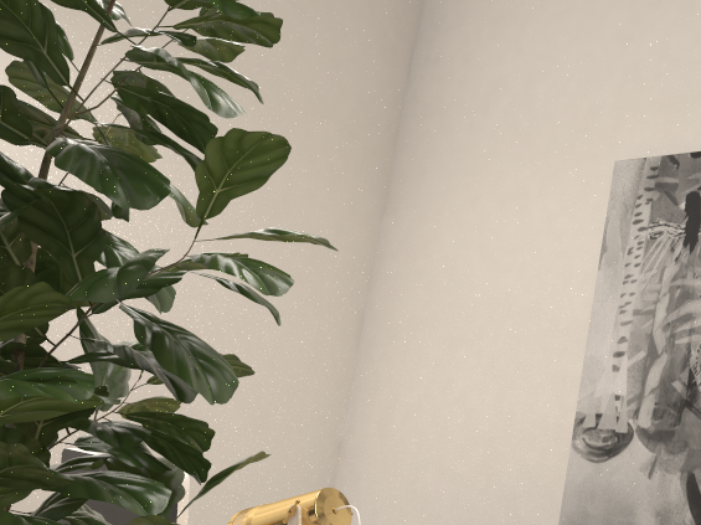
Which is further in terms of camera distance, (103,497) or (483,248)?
(483,248)

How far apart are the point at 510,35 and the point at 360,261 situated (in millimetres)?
960

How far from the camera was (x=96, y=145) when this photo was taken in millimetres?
863

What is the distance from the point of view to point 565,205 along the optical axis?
135 inches

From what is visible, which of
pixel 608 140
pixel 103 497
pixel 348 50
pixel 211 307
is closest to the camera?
pixel 103 497

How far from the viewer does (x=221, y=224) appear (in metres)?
3.66

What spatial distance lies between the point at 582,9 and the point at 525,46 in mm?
245

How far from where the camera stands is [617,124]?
11.0 feet

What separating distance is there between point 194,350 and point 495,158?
118 inches

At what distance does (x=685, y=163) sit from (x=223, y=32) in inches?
93.6

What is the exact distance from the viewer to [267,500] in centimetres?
375

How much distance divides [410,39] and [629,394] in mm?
1807

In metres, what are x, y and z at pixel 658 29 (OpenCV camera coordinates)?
(0.94, -0.71, 3.34)

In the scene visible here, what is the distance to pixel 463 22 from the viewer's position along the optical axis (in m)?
4.05

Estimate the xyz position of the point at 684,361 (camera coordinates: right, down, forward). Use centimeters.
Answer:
(89, 27, 290)

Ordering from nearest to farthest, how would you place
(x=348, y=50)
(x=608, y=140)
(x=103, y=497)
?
(x=103, y=497) → (x=608, y=140) → (x=348, y=50)

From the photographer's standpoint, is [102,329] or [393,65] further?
[393,65]

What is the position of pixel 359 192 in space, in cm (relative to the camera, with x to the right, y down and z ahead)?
(3, -25, 405)

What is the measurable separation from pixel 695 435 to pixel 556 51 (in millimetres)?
1435

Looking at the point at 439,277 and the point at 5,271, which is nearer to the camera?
the point at 5,271

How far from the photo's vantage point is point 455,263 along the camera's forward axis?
12.3 feet

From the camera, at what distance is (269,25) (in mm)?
924

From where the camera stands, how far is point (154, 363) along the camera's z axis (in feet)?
2.82
